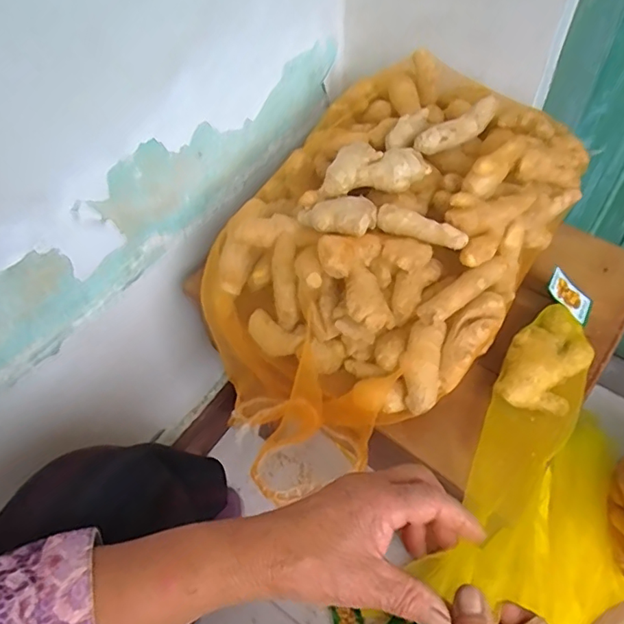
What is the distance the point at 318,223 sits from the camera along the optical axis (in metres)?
0.477

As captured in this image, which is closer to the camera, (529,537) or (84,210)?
(84,210)

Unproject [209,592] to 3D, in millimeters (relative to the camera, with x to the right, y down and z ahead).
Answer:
(-57, 155, 284)

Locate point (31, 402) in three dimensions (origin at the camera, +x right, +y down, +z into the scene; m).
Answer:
(-0.297, 0.096, 0.544)

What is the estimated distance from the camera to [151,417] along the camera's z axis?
2.353ft

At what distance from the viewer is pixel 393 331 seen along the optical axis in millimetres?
481

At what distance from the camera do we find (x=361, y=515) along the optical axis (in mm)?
292

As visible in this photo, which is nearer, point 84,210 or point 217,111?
point 84,210

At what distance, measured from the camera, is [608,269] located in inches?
23.00

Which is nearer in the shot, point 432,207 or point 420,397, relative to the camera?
point 420,397

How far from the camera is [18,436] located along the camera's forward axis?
0.544 m

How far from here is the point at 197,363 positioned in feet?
2.486

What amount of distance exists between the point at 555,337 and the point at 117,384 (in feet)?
1.622

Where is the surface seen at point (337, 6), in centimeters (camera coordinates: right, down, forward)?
(3.4, -40.4, 67.9)

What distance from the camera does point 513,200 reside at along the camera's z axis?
49.9cm

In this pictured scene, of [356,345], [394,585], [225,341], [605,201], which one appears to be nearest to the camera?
[394,585]

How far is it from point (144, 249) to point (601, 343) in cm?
49.7

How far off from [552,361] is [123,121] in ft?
1.470

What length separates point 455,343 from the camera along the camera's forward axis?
456mm

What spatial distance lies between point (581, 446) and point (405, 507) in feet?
2.051

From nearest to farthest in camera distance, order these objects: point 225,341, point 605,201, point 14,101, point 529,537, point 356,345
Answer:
point 14,101
point 356,345
point 225,341
point 529,537
point 605,201

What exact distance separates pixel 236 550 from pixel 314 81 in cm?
62.2

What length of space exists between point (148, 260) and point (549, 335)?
43.8 centimetres
